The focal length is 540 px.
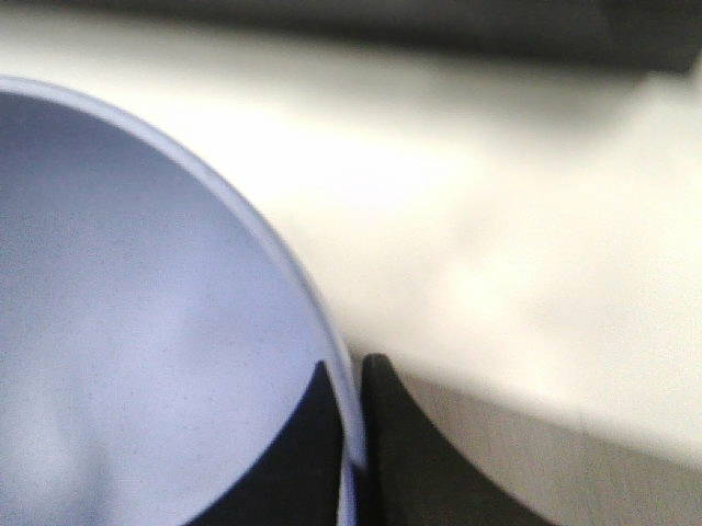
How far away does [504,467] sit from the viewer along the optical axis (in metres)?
0.40

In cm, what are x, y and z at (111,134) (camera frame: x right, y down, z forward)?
(-5.6, -2.7, 12.5)

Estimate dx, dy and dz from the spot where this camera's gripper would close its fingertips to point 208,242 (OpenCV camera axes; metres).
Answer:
(-0.038, -0.034, 0.020)

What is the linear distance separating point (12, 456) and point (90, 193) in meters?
0.07

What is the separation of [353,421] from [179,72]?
1.145ft

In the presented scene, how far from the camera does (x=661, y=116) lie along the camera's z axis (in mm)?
276

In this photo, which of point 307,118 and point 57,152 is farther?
point 307,118

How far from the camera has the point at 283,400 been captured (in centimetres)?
13.7

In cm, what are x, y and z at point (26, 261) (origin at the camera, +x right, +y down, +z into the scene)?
(-8.6, 0.3, 14.2)

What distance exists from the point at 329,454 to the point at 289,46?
0.31 meters

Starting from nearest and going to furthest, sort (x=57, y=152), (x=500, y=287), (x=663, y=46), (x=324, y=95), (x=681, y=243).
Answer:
1. (x=57, y=152)
2. (x=663, y=46)
3. (x=681, y=243)
4. (x=324, y=95)
5. (x=500, y=287)

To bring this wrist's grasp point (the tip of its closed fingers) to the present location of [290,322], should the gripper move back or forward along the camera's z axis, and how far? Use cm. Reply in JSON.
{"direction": "forward", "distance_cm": 1.9}

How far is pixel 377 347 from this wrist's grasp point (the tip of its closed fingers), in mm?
363

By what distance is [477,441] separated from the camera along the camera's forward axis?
0.41 metres

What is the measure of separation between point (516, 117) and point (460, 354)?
0.21 m

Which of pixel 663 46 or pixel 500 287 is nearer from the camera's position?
pixel 663 46

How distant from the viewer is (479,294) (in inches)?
15.27

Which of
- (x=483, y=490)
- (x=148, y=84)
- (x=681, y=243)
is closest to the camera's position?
(x=483, y=490)

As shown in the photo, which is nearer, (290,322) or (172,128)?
(290,322)

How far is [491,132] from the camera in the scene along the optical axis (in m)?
0.32

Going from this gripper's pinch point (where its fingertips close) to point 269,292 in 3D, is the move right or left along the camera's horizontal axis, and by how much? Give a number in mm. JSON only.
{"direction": "left", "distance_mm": 23}

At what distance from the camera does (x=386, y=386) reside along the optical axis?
0.320 feet

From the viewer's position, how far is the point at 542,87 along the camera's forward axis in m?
0.29

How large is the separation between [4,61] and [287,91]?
27.1cm

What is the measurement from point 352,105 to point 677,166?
188 millimetres

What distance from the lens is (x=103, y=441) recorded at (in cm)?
14.8

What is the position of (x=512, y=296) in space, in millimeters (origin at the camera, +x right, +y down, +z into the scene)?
(110, 31, 376)
